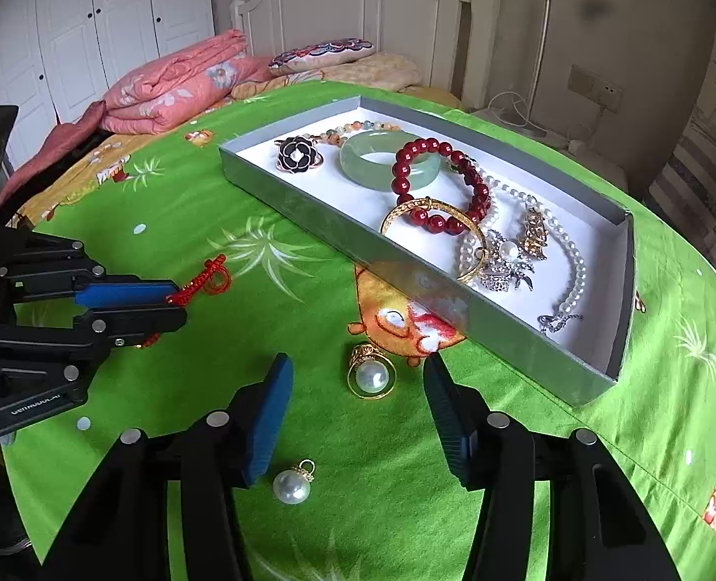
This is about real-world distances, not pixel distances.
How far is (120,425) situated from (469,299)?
177mm

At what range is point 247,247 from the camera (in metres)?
0.178

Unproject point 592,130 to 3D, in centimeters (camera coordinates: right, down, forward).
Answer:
(72.1, -48.9, 64.0)

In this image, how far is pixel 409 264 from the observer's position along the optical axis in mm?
137

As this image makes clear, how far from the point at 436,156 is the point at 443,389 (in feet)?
0.590

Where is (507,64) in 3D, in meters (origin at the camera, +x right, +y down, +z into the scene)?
(0.477, -0.719, 0.693)

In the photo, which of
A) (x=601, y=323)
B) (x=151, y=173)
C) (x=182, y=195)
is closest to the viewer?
(x=601, y=323)

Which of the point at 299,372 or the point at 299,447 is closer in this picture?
the point at 299,447

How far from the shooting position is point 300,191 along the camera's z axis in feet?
0.529

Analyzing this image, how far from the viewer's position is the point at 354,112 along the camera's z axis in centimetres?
28.9

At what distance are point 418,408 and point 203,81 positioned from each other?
1.208m

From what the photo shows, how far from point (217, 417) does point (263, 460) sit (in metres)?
0.018

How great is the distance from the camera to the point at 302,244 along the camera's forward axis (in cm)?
18.1

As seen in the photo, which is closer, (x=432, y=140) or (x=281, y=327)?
(x=281, y=327)

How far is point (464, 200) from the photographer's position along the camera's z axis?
208 mm

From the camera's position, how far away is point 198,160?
262 mm

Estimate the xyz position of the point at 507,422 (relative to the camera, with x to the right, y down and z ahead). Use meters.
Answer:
(0.042, 0.037, 0.073)

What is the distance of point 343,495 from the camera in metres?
0.099

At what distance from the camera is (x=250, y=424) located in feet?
0.249

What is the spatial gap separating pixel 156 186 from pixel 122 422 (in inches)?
8.80

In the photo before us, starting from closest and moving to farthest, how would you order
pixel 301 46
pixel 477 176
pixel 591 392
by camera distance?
pixel 591 392
pixel 477 176
pixel 301 46

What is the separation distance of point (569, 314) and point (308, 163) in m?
0.209

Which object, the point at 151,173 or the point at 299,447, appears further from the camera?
the point at 151,173
